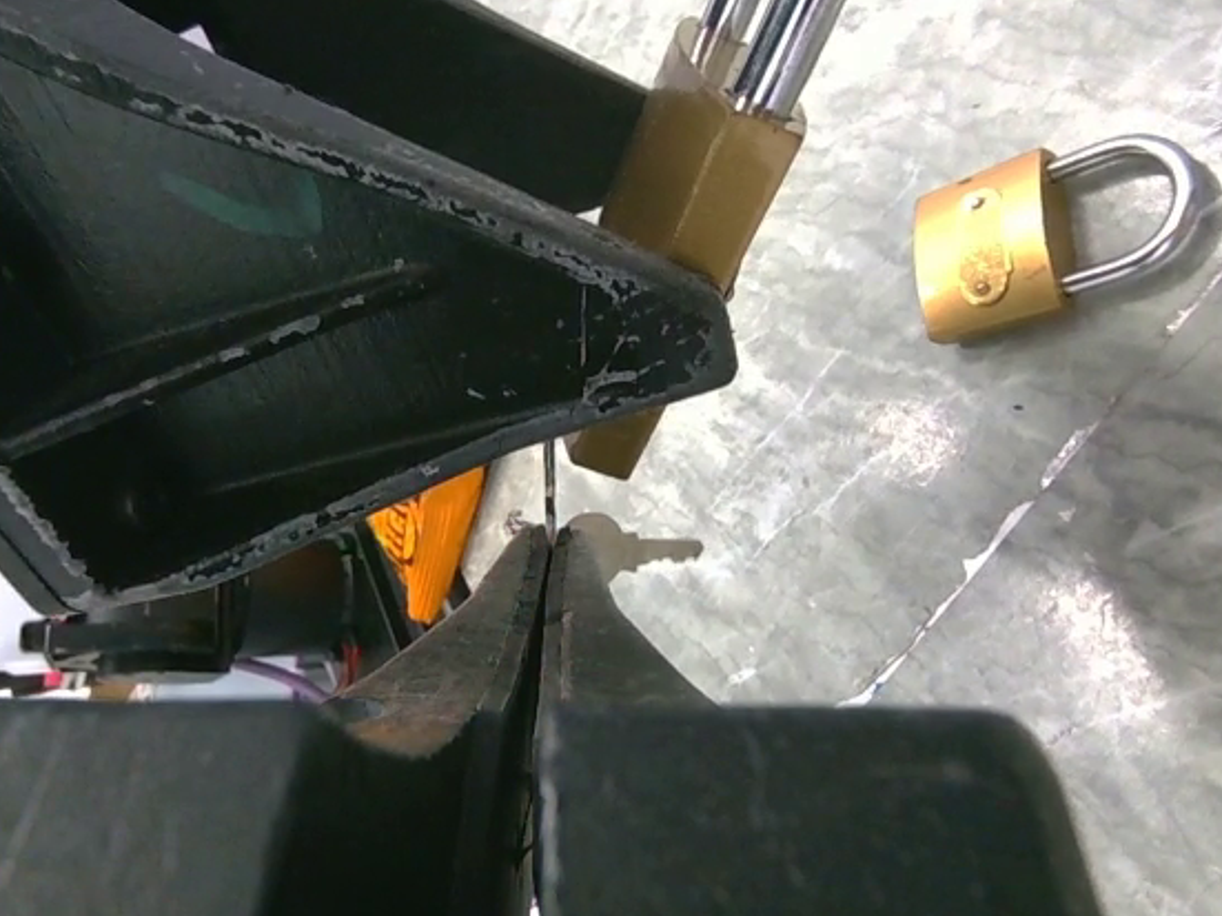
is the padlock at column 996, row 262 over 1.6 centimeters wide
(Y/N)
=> Y
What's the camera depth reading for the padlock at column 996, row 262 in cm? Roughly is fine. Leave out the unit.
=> 19
